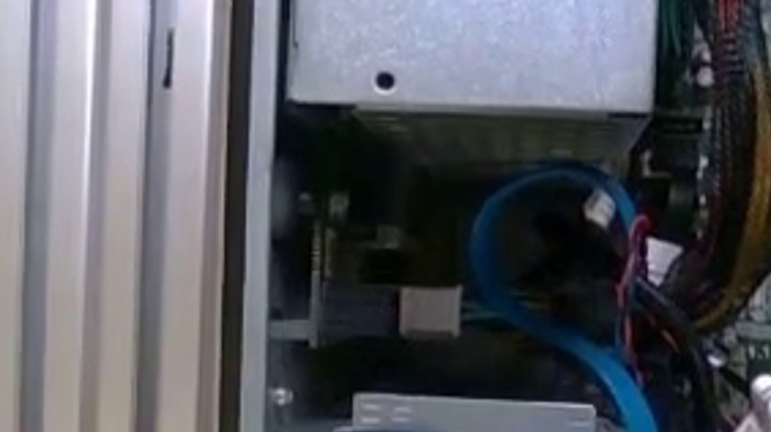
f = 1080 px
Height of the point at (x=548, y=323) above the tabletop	9.3 cm
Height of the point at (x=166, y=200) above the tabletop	0.0 cm
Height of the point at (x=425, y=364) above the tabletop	10.6 cm
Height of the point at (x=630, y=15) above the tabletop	16.4 cm
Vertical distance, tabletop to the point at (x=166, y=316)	0.0 cm
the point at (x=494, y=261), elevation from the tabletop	8.7 cm
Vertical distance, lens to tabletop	34.8 cm
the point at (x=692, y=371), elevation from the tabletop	9.2 cm
